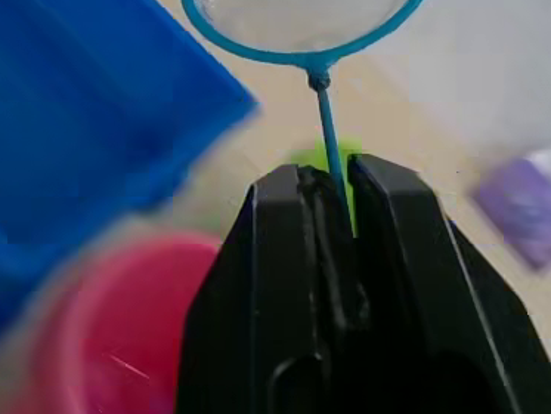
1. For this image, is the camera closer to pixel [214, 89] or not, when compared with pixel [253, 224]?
no
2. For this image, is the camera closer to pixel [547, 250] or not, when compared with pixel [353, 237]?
no
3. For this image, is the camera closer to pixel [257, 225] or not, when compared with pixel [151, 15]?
yes
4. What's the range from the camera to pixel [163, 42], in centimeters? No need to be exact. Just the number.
34
